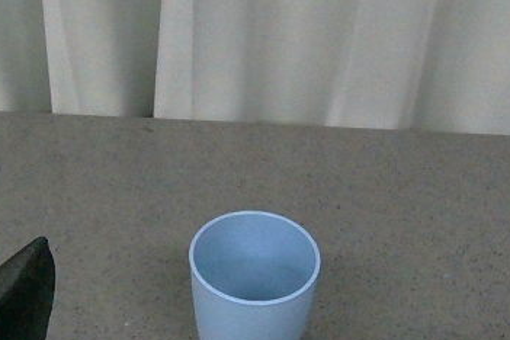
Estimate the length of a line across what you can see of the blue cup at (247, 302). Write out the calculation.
Physical size ~ 6.8 cm
Opposite edges: (193, 302), (311, 302)
Size in pixels = 311 - 193 = 118 px
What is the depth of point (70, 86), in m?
0.664
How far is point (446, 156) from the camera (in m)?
0.636
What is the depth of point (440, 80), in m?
0.652
